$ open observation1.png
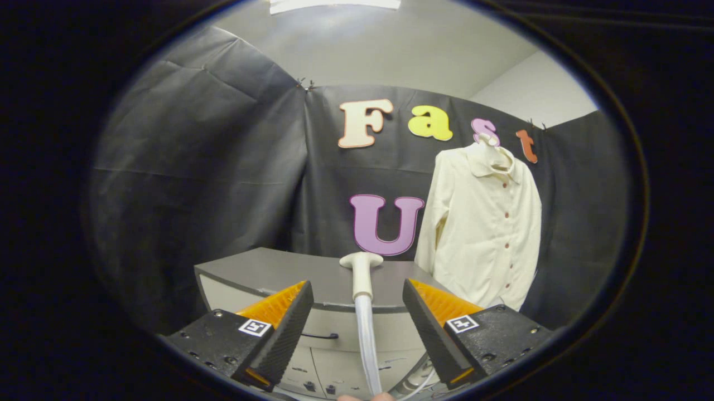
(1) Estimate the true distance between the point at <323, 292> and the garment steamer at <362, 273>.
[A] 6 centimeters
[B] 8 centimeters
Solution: B
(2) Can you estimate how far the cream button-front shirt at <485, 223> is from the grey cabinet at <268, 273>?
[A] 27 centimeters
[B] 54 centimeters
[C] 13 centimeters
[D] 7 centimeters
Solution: B
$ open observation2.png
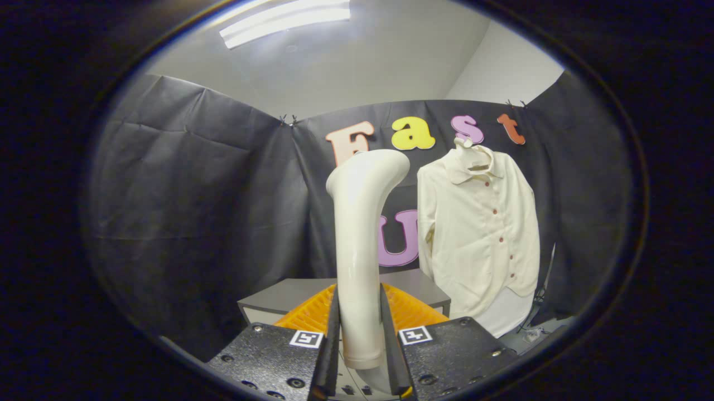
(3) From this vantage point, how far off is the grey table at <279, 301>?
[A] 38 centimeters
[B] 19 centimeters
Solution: A
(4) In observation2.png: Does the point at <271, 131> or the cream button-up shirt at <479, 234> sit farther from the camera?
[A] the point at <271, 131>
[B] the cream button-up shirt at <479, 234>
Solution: A
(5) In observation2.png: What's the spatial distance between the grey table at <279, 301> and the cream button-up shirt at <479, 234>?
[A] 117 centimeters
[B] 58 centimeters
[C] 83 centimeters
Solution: B
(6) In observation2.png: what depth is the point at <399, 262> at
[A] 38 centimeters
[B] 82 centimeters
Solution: B
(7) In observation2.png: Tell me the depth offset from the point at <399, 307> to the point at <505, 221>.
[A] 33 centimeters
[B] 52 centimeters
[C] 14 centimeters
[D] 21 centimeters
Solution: A
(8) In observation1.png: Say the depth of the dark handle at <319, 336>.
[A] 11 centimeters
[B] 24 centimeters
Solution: B
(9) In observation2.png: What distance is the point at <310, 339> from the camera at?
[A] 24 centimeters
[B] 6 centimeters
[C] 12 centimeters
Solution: B
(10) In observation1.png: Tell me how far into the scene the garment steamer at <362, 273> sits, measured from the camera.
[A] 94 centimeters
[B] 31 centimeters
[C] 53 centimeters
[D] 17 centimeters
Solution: B
